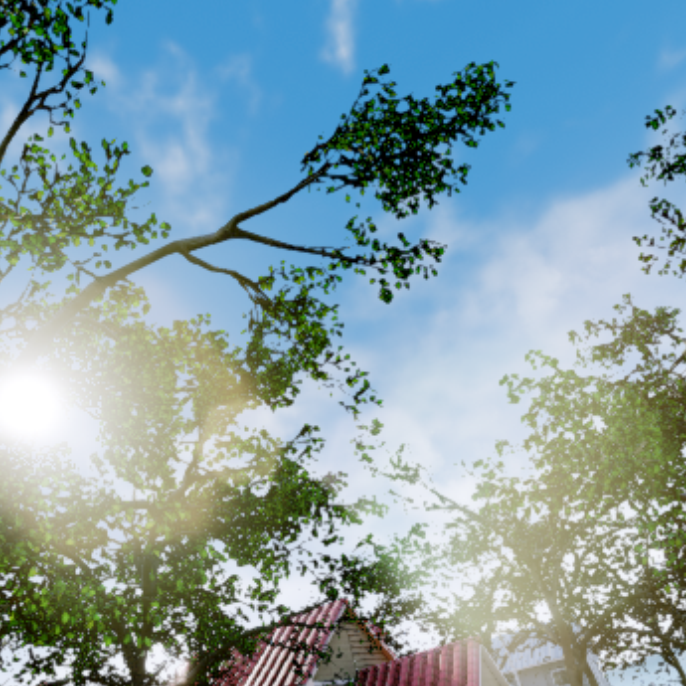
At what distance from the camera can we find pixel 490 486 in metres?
10.2

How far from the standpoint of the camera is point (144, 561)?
15.7m

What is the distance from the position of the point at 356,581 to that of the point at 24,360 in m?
11.6

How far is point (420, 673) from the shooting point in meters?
22.3

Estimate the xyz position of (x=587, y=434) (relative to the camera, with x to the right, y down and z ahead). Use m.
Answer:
(3.91, 1.56, 10.43)

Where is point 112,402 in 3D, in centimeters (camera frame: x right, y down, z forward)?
(-672, 182, 1798)

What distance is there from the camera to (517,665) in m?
50.5

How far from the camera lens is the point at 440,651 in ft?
75.2

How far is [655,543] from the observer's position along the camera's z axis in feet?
26.7

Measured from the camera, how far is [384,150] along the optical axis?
2046cm

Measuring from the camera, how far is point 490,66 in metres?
18.1

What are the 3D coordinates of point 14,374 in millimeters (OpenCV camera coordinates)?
(-9337, 988, 17543)

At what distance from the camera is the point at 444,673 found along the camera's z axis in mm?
21609
